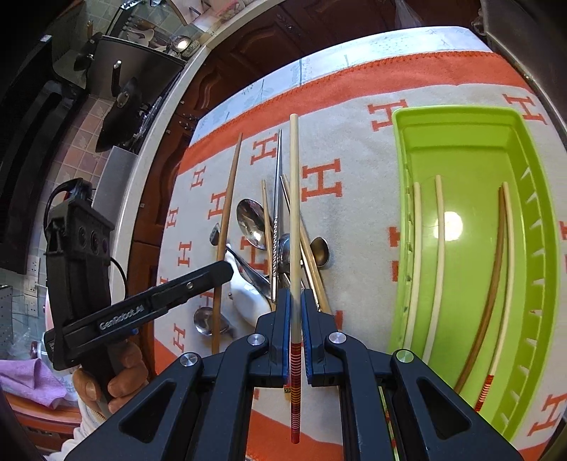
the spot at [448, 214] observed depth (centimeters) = 13.9
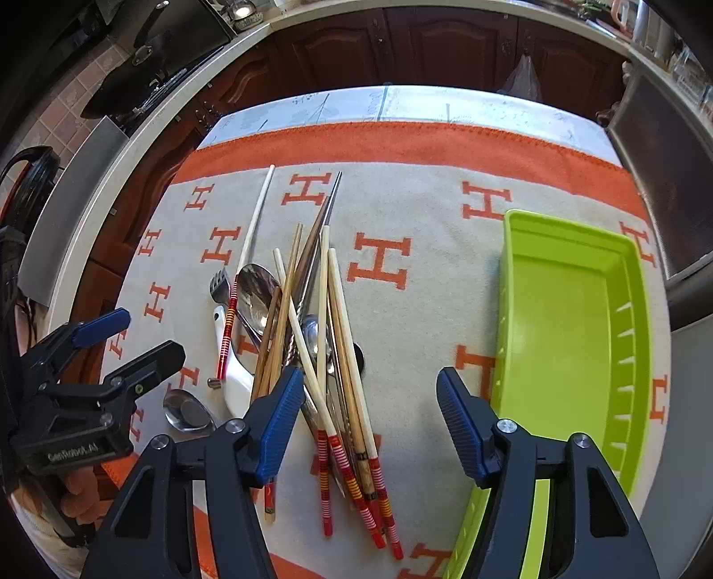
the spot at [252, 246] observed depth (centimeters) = 24.2
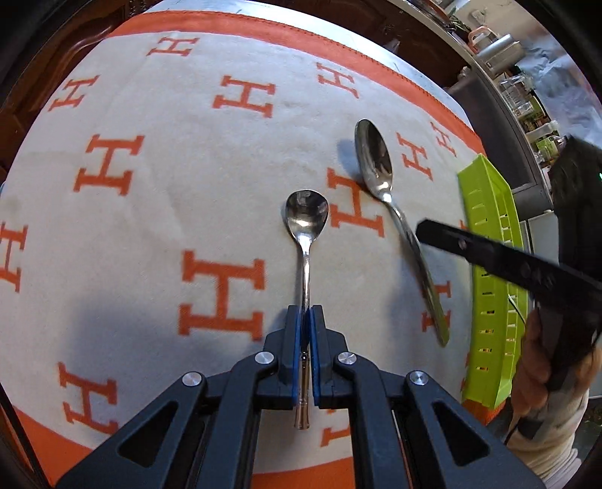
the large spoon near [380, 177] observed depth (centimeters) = 15.6
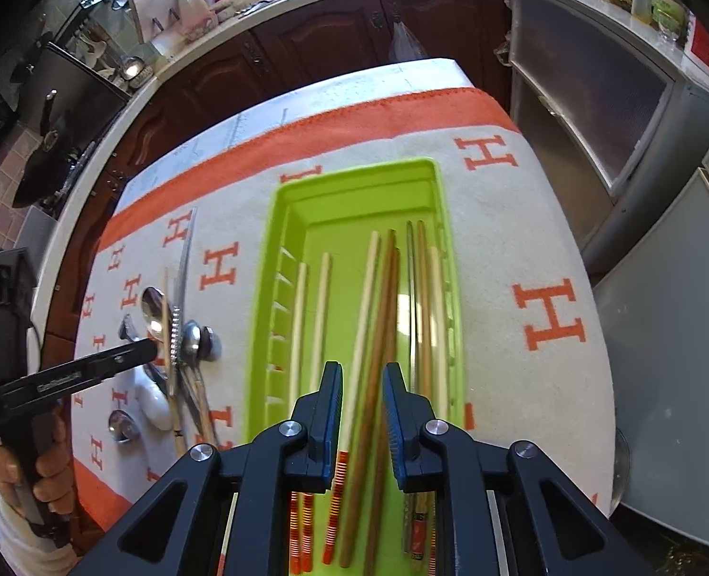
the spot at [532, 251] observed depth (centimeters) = 17.6
